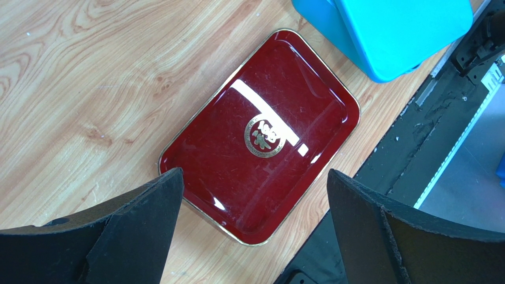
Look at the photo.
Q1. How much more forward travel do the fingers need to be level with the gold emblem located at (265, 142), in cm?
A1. 13 centimetres

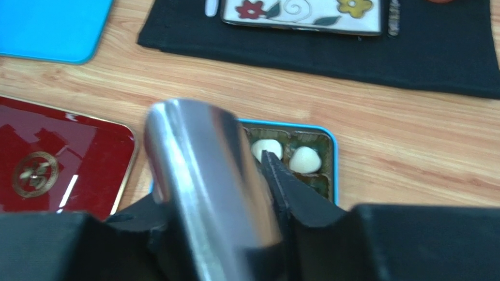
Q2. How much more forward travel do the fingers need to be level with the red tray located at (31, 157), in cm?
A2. 13 centimetres

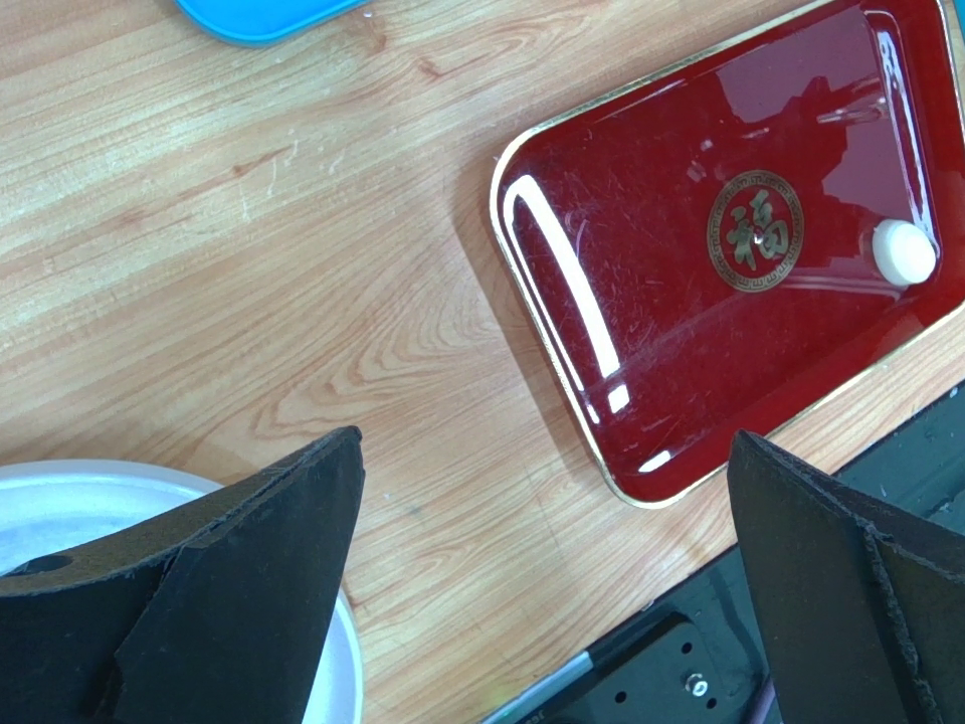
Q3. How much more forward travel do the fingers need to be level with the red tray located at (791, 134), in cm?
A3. 19 centimetres

